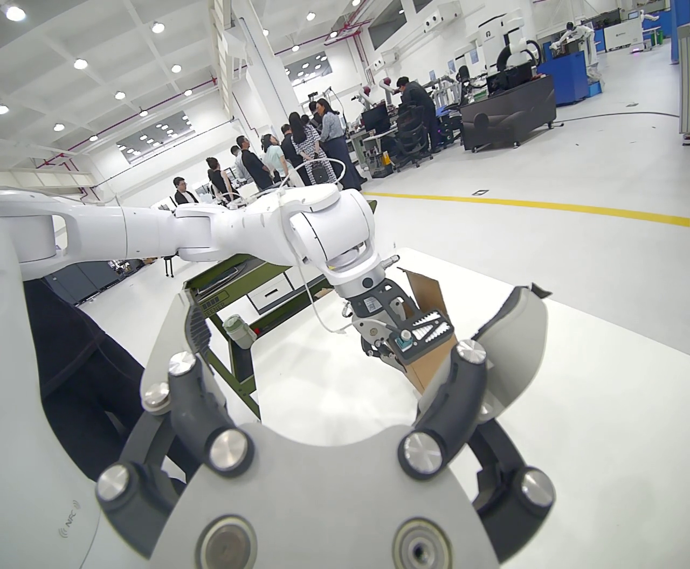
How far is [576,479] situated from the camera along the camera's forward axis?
264mm

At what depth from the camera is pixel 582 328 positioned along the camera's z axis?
1.293 ft

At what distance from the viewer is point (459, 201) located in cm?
258.7

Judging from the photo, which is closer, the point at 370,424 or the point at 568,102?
the point at 370,424

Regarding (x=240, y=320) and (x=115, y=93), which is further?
(x=115, y=93)

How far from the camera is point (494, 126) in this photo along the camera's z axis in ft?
10.936

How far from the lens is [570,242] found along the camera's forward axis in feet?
4.721

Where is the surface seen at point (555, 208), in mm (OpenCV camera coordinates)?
(1607, -489, 1774)

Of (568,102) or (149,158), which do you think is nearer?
(568,102)

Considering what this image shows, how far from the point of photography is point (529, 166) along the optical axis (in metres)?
2.572

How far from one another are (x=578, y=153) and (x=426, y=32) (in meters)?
4.873

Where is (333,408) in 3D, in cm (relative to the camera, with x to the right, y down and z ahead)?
(-0.2, 25.4, 49.3)

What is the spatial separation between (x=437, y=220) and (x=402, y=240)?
415 millimetres

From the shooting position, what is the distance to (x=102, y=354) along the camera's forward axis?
68.3cm

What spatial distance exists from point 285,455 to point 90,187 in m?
6.996

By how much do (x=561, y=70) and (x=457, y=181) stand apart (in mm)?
2959

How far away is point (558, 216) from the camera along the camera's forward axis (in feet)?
5.525

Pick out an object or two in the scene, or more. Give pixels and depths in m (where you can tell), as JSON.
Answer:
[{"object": "white counter", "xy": [566, 344], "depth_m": 0.390}, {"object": "brown carton", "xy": [428, 293]}]
